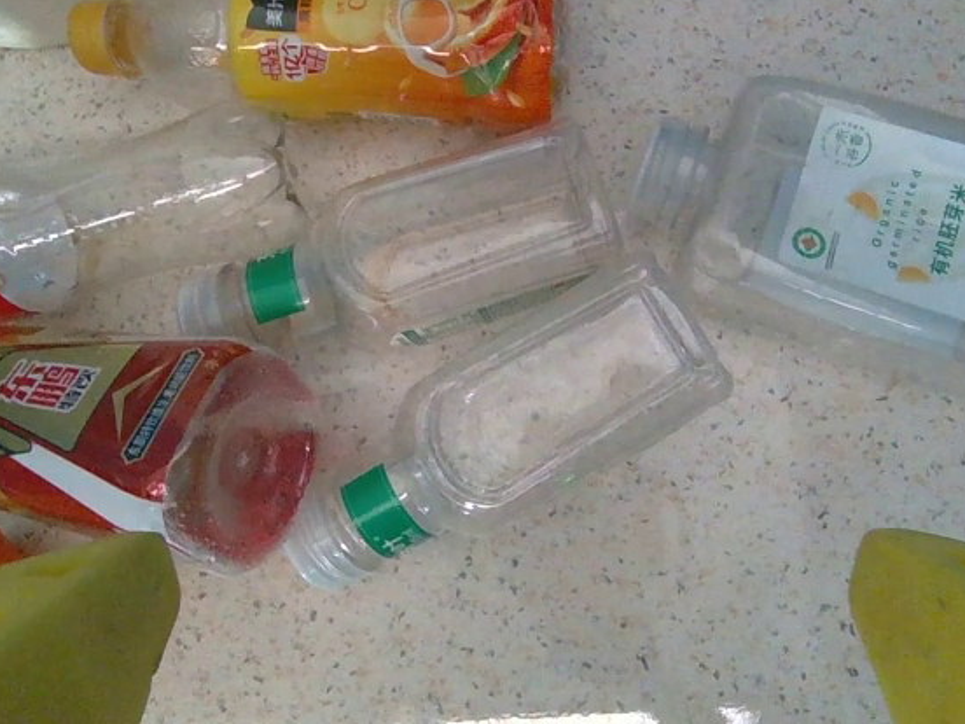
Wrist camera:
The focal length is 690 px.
Prompt: To switch this shot from landscape to portrait, suppose you rotate it a quarter turn to the right, clockwise. Would the flat white-labelled bottle @ (885, 235) then sit below or above the orange juice bottle @ (394, 42)?
Response: below

Prompt: In this photo, which edge of the red-labelled bottle @ (133, 427) faces toward the orange juice bottle @ (394, 42): left or right?
Response: right

Prompt: On a slide of this picture viewed from its reverse side, which way from the red-labelled bottle @ (133, 427) is the flat white-labelled bottle @ (885, 235), left or right?
Response: left

Prompt: Compared with the flat white-labelled bottle @ (885, 235), does the orange juice bottle @ (394, 42) have more room between it and the photo's bottom edge?
Response: yes

Prompt: Going from the bottom of the image toward the top, which do you get to later: the red-labelled bottle @ (133, 427) or the orange juice bottle @ (394, 42)?
Response: the orange juice bottle

